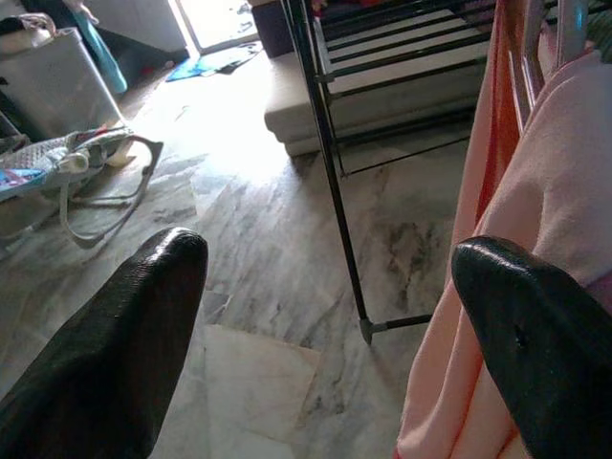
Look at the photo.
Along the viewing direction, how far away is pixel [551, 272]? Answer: Somewhere near 7.1 centimeters.
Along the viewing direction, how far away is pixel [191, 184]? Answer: Somewhere near 141.8 centimeters.
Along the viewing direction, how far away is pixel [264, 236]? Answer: Somewhere near 111.3 centimeters.
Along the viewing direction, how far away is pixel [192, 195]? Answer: Somewhere near 136.5 centimeters.
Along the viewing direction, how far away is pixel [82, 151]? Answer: Somewhere near 127.5 centimeters.
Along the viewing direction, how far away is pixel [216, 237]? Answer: Somewhere near 116.4 centimeters.
